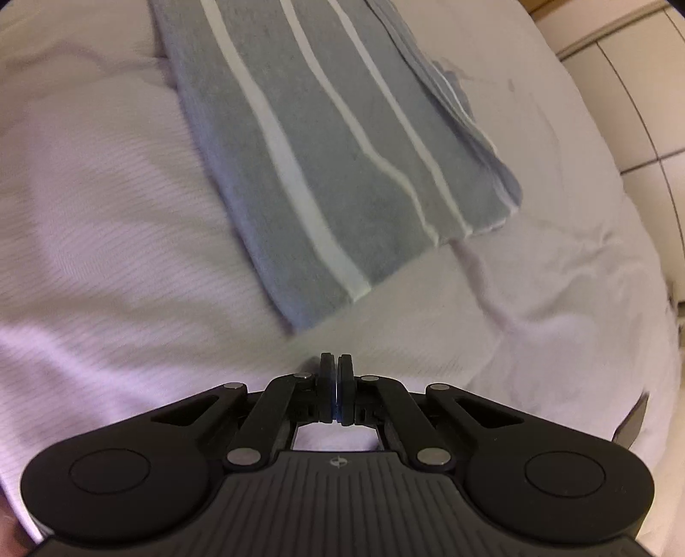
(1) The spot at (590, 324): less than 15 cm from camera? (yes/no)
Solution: No
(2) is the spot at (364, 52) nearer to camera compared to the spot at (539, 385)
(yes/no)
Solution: Yes
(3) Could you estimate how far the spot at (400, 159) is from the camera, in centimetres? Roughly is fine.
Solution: Around 22 cm
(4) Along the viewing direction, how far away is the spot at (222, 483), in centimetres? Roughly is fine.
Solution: Around 5 cm
